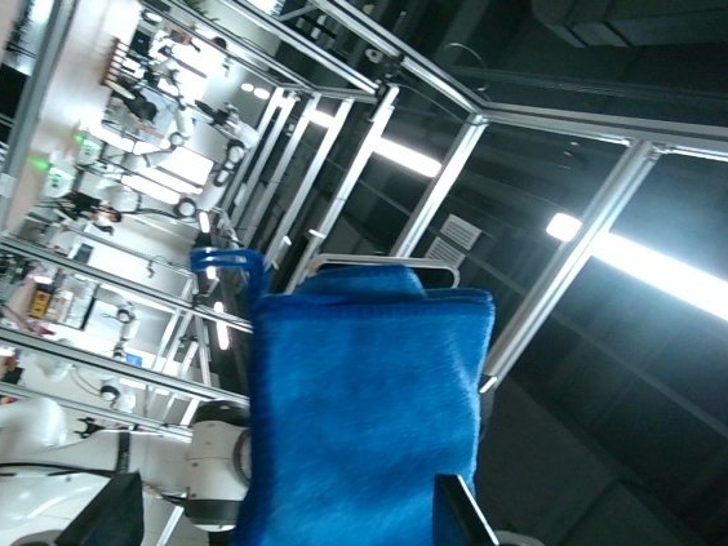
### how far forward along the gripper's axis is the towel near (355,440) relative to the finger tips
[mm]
Around 14 mm forward.

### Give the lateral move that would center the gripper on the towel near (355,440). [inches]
Roughly 0.9 in right for the towel near (355,440).

